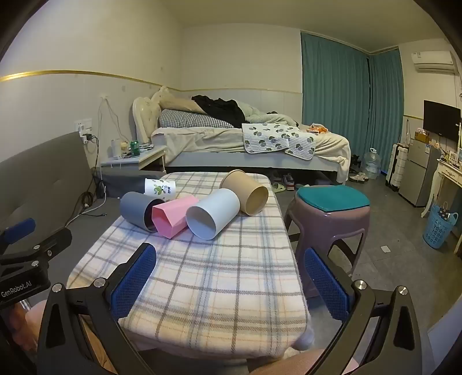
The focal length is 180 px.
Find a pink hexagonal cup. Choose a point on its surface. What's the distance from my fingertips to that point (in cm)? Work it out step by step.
Where the fingertips would meet: pixel (231, 243), depth ≈ 12.9 cm
Pink hexagonal cup: pixel (173, 216), depth ≈ 31.1 cm
Forward = object depth − fingertip depth = 31.1 − 12.9 = 18.2 cm
Right of the fingertips ≈ -10.4 cm
Down from the fingertips ≈ 0.4 cm
Distance = √(forward² + right² + down²) = √(18.2² + (-10.4)² + 0.4²) = 21.0 cm
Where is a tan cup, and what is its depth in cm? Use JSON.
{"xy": [245, 192], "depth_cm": 37.2}
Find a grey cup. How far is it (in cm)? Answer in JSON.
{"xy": [139, 210], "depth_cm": 31.3}
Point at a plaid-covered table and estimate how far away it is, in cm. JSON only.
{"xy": [214, 289], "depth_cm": 22.5}
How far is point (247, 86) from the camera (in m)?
2.557
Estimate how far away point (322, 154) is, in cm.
146.9
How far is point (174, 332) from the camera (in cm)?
15.7
